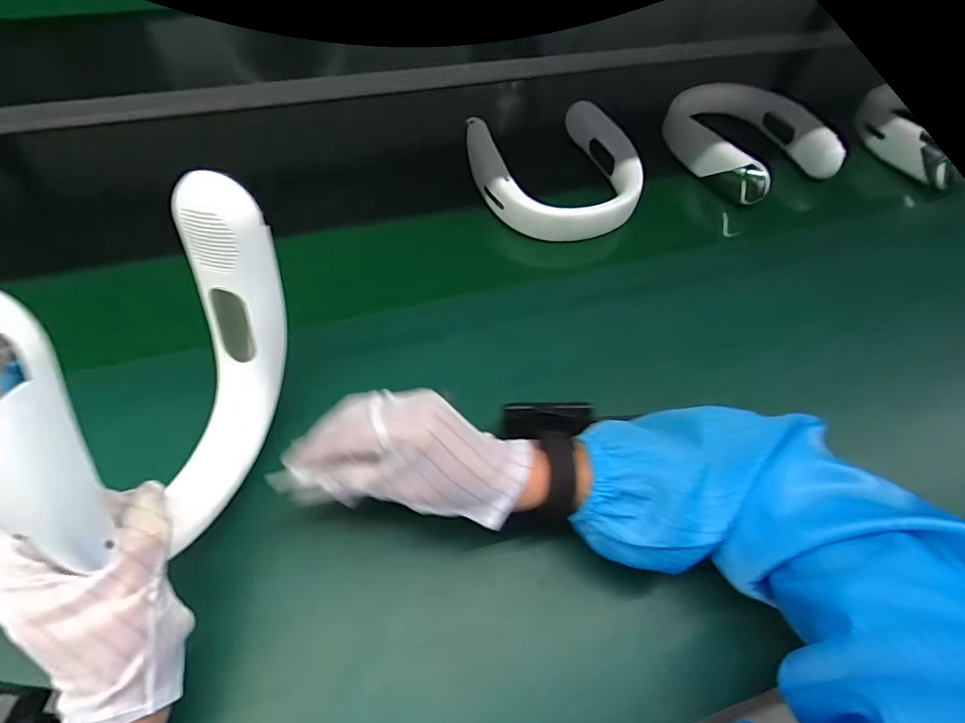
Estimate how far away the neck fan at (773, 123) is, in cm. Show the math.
Edges: (684, 90), (821, 180)
Actual size: about 20.7 cm
Size in the image = sqrt((821 - 684)^2 + (180 - 90)^2) = 164 px
Focal length: about 530 px
Distance = focal length * actual size / size in the image = 530 * 20.7 / 164 = 66.9 cm
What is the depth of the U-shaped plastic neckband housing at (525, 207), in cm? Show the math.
Edges: (470, 169), (643, 169)
Actual size: about 19.9 cm
Size in the image = 643 - 470 = 173 px
Distance = focal length * actual size / size in the image = 530 * 19.9 / 173 = 61.0 cm
